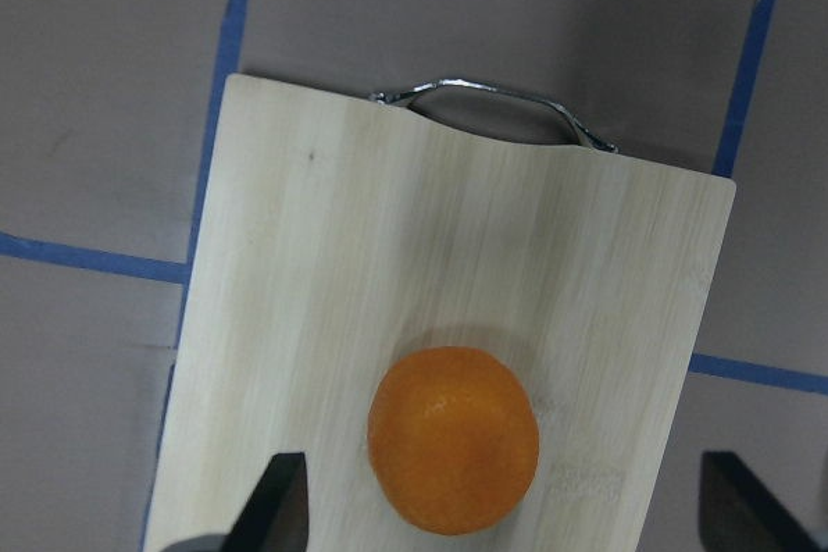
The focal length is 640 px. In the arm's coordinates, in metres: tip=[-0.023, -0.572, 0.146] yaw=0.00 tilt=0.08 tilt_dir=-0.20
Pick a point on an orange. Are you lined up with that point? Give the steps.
Orange: at (452, 426)
Spot straight below the gripper: (453, 319)
Offset right in the image ≈ -0.006 m
Offset up in the image ≈ -0.025 m
Image right, in the arm's axes = (cos(yaw), sin(yaw)) = (cos(0.00), sin(0.00)) = (1.000, 0.000)
Image up, in the arm's axes = (-sin(yaw), cos(yaw)) = (0.000, 1.000)
Move = offset right × image right + offset up × image up = -0.006 × (1.000, 0.000) + (-0.025) × (0.000, 1.000) = (-0.006, -0.025) m
New position = tip + move = (-0.023, -0.572) + (-0.006, -0.025) = (-0.029, -0.597) m
Length of the move = √((-0.006)² + (-0.025)²) = 0.026 m
Lined up (within 0.02 m)? 0.026 ≥ 0.02, so no
